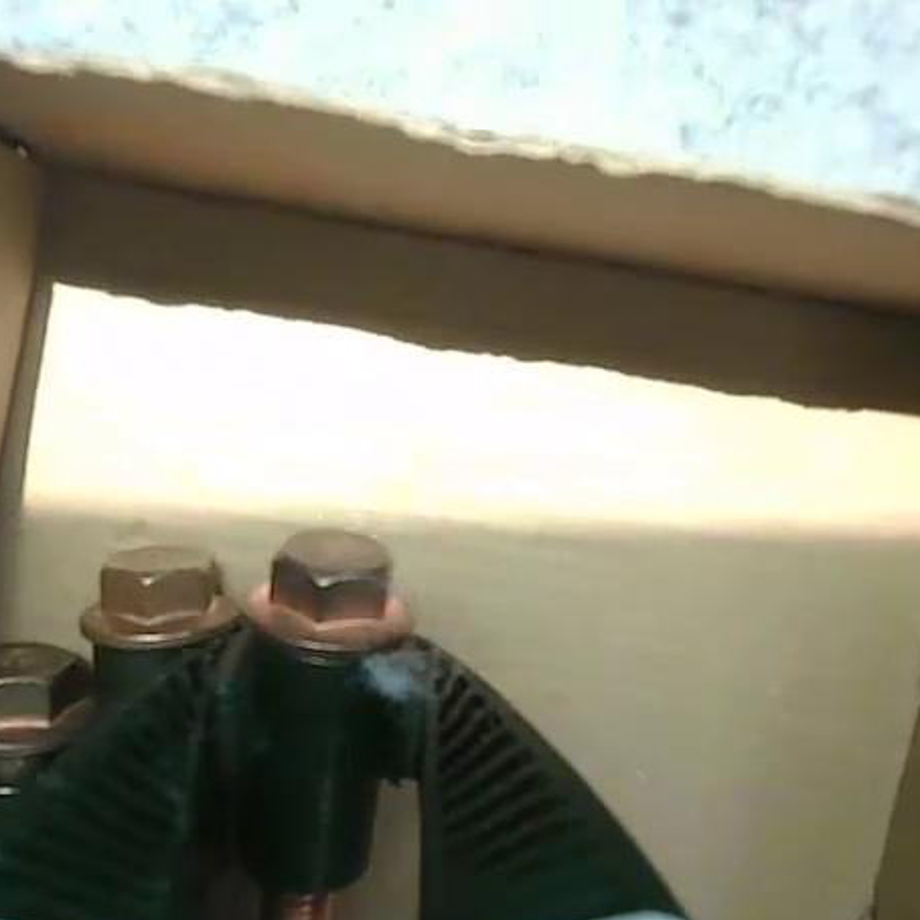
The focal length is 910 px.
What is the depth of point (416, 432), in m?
0.134
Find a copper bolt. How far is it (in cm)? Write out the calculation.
Position in the image: (163, 598)
Edge pixels: (100, 596), (227, 596)
Size in pixels = 227 - 100 = 127 px
True size ~ 1.6 cm
Distance = focal length * true size / size in pixels = 910 * 1.6 / 127 = 11.5 cm
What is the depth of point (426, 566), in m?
0.136
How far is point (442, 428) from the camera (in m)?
0.134
